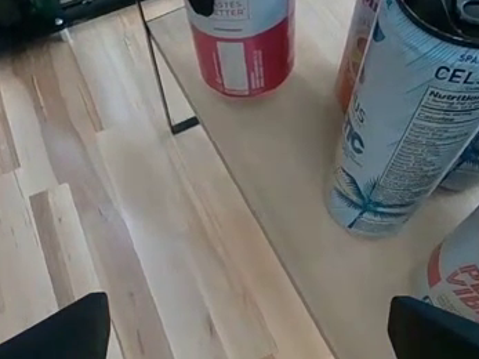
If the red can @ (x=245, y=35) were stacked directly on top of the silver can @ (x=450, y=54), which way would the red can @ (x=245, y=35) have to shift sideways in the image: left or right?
Right
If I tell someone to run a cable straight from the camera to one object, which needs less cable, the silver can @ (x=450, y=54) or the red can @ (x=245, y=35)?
The silver can
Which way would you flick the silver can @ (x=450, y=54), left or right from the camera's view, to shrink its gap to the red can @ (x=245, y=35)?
Left
